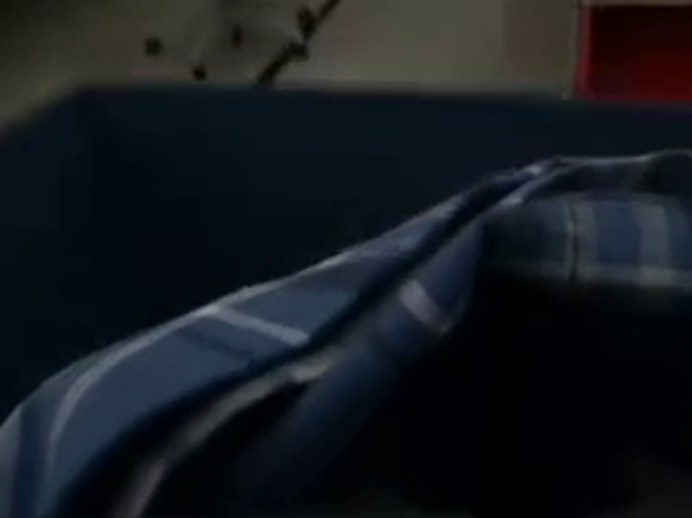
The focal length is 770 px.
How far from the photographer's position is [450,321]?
103 millimetres

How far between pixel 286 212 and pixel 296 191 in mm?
11

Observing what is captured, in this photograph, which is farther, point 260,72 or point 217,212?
point 260,72

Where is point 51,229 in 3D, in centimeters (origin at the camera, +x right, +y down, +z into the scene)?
(-11.6, -1.2, 31.3)

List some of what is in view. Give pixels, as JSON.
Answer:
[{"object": "plaid shirt", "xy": [662, 272]}]

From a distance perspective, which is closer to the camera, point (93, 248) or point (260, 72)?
point (93, 248)

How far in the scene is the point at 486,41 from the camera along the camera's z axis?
2.999 meters

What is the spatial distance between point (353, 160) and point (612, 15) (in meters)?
1.917

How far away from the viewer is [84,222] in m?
0.326

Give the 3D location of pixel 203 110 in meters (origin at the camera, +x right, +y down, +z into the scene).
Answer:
(-0.055, -0.059, 0.306)

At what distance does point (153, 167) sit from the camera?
32.4 centimetres

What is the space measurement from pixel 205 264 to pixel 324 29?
10.154 ft

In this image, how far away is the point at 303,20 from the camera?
331.0cm

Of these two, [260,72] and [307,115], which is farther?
[260,72]

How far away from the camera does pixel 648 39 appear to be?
1.965 meters

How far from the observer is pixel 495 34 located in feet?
10.017

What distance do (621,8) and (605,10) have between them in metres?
0.044

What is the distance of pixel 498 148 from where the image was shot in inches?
10.65
